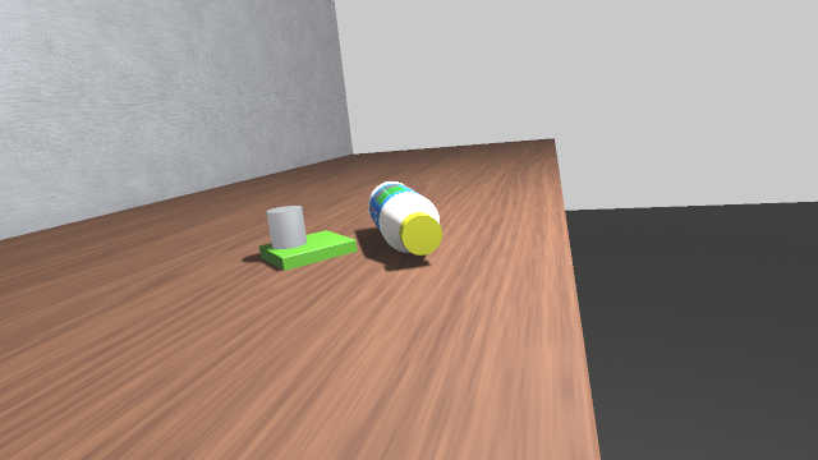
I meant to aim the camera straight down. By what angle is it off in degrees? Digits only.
77
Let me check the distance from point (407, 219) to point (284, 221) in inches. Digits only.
4
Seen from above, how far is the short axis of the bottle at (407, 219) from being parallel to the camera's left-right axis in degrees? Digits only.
10
